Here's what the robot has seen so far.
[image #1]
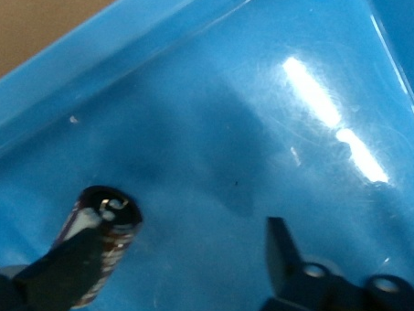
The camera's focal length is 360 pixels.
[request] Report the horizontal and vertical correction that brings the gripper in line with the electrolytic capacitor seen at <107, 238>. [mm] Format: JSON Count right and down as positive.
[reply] {"right_mm": -31, "down_mm": -8}
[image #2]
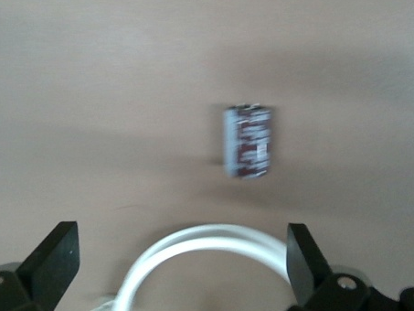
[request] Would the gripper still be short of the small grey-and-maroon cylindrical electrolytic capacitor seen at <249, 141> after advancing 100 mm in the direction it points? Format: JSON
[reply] {"result": false}
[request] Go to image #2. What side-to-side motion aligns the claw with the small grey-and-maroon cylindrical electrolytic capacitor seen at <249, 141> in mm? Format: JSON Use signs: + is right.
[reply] {"right_mm": 40}
